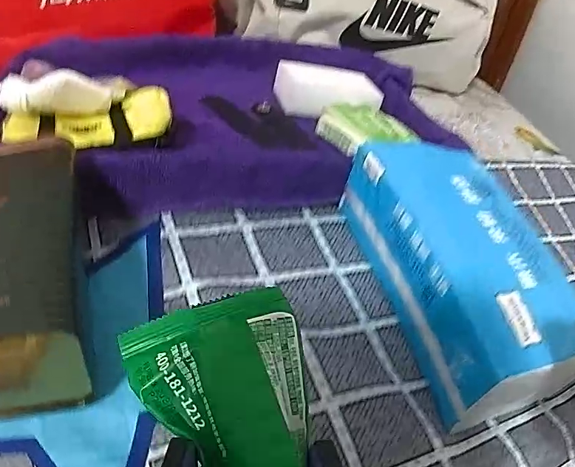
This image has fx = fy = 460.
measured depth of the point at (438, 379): 20.1 cm
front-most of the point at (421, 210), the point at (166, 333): the point at (166, 333)
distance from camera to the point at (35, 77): 31.4 cm
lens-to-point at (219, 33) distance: 45.4 cm
